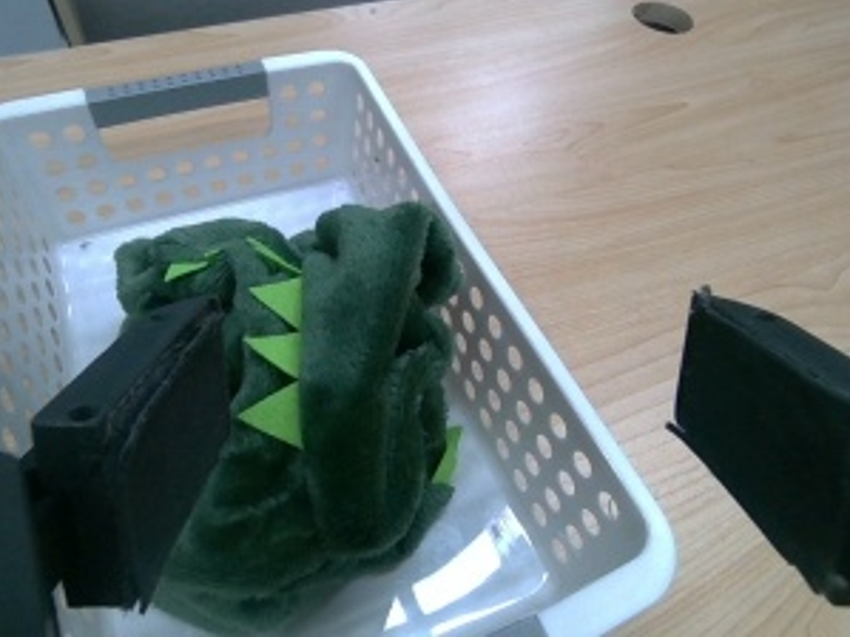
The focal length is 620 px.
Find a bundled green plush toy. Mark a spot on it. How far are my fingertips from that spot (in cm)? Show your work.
Where the fingertips would meet: at (442, 337), depth ~ 11.4 cm
Bundled green plush toy: at (328, 490), depth ~ 15.0 cm
Ahead = object depth - fingertip depth = 15.0 - 11.4 = 3.6 cm
Right of the fingertips ~ -2.5 cm
Down from the fingertips ~ 4.0 cm
Distance = sqrt(ahead**2 + right**2 + down**2) = sqrt(3.6**2 + (-2.5)**2 + 4.0**2) = 5.9 cm
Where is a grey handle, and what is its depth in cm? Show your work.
Location: (140, 100)
Edge pixels: (89, 109), (266, 78)
Size in pixels = sqrt((266 - 89)**2 + (109 - 78)**2) = 180 px
True size ~ 7.8 cm
Distance from the camera = focal length * true size / size in pixels = 620 * 7.8 / 180 = 26.9 cm
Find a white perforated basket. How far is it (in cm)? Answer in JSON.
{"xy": [541, 558], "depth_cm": 23.1}
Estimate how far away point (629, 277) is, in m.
0.32
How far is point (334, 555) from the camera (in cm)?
15.6
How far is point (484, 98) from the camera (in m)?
0.41
